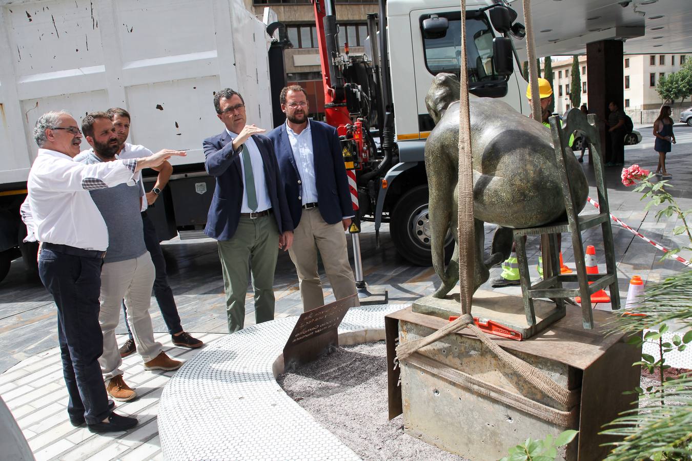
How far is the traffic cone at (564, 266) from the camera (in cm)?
450.8
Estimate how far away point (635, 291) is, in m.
3.365
